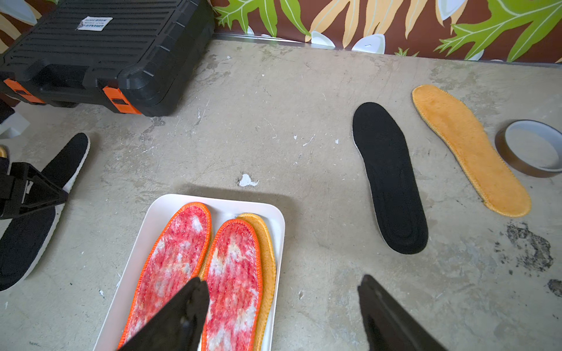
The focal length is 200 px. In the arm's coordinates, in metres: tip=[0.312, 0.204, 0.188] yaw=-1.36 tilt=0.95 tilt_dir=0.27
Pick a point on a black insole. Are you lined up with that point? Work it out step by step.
Black insole: at (379, 139)
Going straight down, the gripper lands at: (291, 287)
Gap right in the picture: about 0.148 m
Gap up in the picture: about 0.201 m
Picture right, in the arm's axes = (cos(yaw), sin(yaw)) = (cos(-1.36), sin(-1.36)) = (0.209, -0.978)
Picture up, in the arm's axes = (-sin(yaw), cos(yaw)) = (0.978, 0.209)
Move = gap right * picture right + gap up * picture up = 0.148 * (0.209, -0.978) + 0.201 * (0.978, 0.209) = (0.228, -0.103) m
Goal = tip + move = (0.312, 0.204) + (0.228, -0.103) = (0.540, 0.101) m
Length of the move = sqrt(0.228^2 + (-0.103)^2) = 0.250 m
Lined up (within 0.02 m)? 0.250 >= 0.02, so no
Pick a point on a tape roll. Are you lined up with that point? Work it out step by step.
Tape roll: at (502, 145)
Going straight down, the gripper lands at: (291, 287)
Gap right in the picture: about 0.327 m
Gap up in the picture: about 0.184 m
Picture right, in the arm's axes = (cos(yaw), sin(yaw)) = (cos(-1.36), sin(-1.36)) = (0.209, -0.978)
Picture up, in the arm's axes = (-sin(yaw), cos(yaw)) = (0.978, 0.209)
Move = gap right * picture right + gap up * picture up = 0.327 * (0.209, -0.978) + 0.184 * (0.978, 0.209) = (0.248, -0.281) m
Goal = tip + move = (0.312, 0.204) + (0.248, -0.281) = (0.560, -0.077) m
Length of the move = sqrt(0.248^2 + (-0.281)^2) = 0.375 m
Lined up (within 0.02 m)? 0.375 >= 0.02, so no
